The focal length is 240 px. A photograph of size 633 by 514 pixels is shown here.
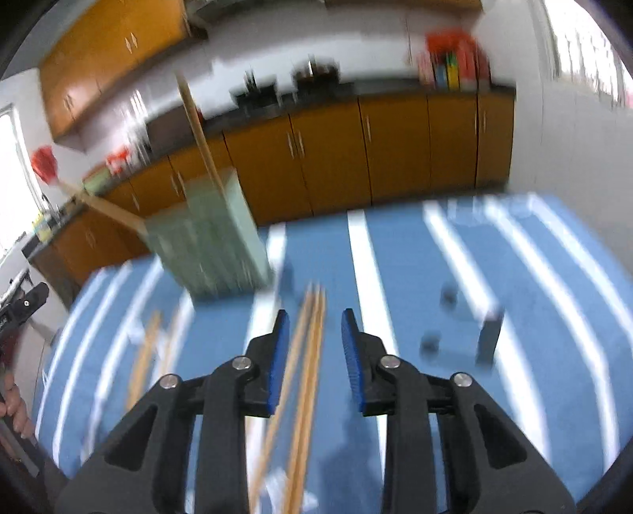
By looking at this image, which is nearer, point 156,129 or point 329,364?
point 329,364

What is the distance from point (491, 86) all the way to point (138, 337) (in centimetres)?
224.4

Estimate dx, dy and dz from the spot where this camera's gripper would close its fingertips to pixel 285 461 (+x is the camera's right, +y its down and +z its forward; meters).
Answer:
(-0.027, 0.140, 0.024)

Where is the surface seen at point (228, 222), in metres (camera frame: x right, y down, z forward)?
(-0.089, -0.036, 0.236)

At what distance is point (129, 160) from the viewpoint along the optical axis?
1.520m

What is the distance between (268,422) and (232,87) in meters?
1.941

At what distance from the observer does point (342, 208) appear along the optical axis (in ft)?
4.982

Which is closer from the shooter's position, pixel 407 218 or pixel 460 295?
pixel 460 295

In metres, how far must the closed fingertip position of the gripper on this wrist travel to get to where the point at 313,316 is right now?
0.143

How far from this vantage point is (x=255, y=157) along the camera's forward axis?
1255mm

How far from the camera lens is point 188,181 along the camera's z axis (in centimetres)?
129.2

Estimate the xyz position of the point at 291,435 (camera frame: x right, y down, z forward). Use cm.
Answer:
(-2.2, 15.8, 17.3)

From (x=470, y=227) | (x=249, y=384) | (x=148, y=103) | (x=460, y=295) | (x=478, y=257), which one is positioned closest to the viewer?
(x=249, y=384)

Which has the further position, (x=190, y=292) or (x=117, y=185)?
(x=117, y=185)

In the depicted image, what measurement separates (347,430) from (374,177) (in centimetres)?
140.9

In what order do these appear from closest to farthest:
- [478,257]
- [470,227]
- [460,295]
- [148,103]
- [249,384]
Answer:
[249,384] < [460,295] < [478,257] < [470,227] < [148,103]

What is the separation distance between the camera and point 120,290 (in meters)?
0.394

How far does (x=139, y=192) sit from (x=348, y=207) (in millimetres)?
1422

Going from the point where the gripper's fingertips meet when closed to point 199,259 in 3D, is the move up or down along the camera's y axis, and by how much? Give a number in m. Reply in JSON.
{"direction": "up", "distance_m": 0.034}

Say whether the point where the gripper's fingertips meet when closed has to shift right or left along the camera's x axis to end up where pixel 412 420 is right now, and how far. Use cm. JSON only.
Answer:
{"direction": "right", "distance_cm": 2.5}

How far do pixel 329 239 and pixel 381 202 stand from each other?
1.244m

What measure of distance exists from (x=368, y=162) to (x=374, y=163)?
39 mm

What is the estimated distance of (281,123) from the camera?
1.146 meters

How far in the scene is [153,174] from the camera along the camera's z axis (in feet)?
3.994

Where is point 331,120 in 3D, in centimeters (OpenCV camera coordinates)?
(8.5, -73.2, 115.4)

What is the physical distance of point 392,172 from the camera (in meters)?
1.370

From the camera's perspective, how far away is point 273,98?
1.272 meters
